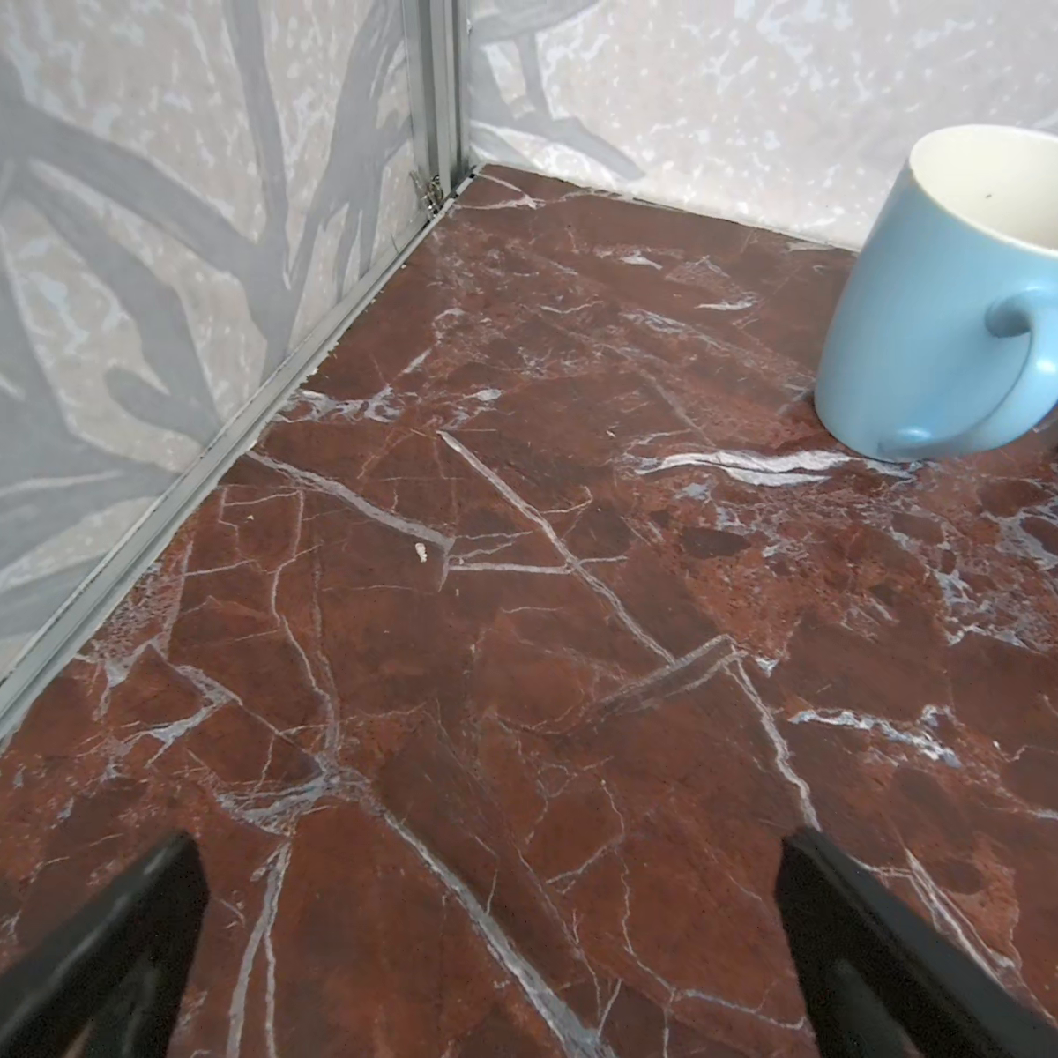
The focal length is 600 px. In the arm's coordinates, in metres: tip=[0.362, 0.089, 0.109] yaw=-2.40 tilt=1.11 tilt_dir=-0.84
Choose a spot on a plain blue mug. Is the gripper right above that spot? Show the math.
Plain blue mug: pixel (949, 295)
Going straight down, the gripper lands at: (479, 933)
Error right in the image ≈ 0.163 m
Error up in the image ≈ 0.166 m
Image right, in the arm's axes = (cos(yaw), sin(yaw)) = (cos(-2.40), sin(-2.40)) = (-0.737, -0.675)
Image up, in the arm's axes = (-sin(yaw), cos(yaw)) = (0.675, -0.737)
Move = error right · image right + error up · image up = 0.163 · (-0.737, -0.675) + 0.166 · (0.675, -0.737) = (-0.008, -0.232) m
Goal = tip + move = (0.362, 0.089) + (-0.008, -0.232) = (0.354, -0.143) m
Length of the move = √((-0.008)² + (-0.232)²) = 0.232 m
Lined up (within 0.02 m)? 0.232 ≥ 0.02, so no
